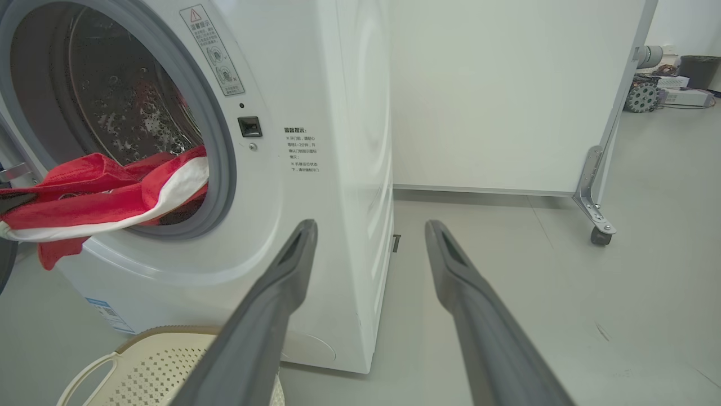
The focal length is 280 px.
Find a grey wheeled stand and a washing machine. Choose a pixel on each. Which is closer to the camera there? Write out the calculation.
Grey wheeled stand: at (604, 230), depth ≈ 71.7 cm
Washing machine: at (141, 78), depth ≈ 61.2 cm
Compare the depths: 61.2 < 71.7
Closer: washing machine
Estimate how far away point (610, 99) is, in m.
0.69
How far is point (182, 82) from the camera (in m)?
0.27
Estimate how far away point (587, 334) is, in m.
0.54
